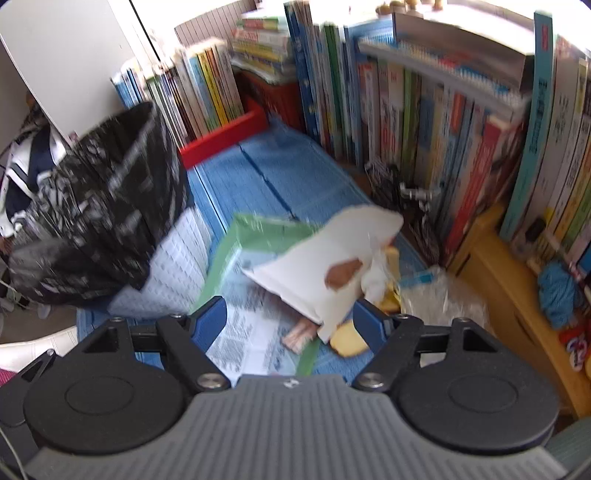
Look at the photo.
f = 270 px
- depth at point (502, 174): 20 cm.
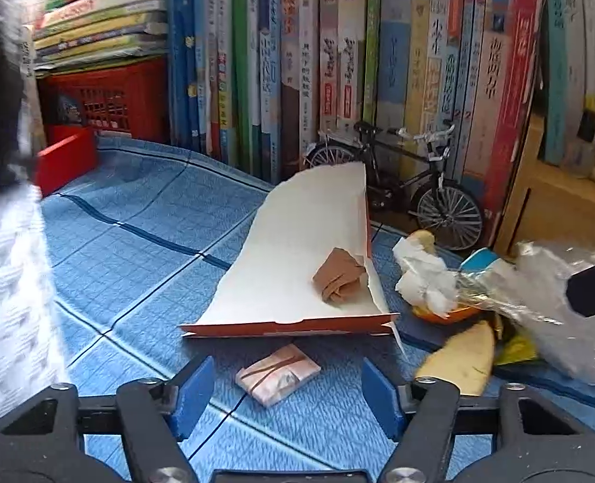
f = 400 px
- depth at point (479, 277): 26 cm.
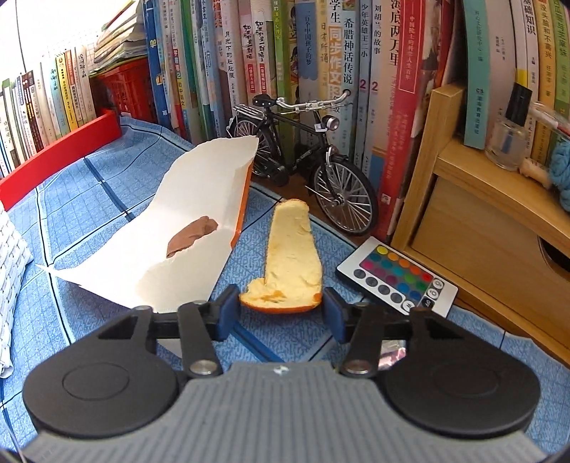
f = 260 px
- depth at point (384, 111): 17 cm.
